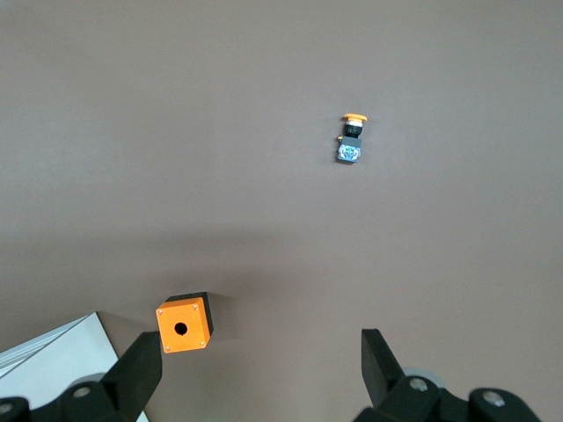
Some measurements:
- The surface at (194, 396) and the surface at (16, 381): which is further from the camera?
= surface at (194, 396)
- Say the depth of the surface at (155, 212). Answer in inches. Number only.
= 23.8
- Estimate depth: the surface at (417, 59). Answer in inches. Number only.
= 22.3
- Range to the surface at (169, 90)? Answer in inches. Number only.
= 22.9
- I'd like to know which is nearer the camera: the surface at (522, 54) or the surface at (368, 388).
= surface at (368, 388)
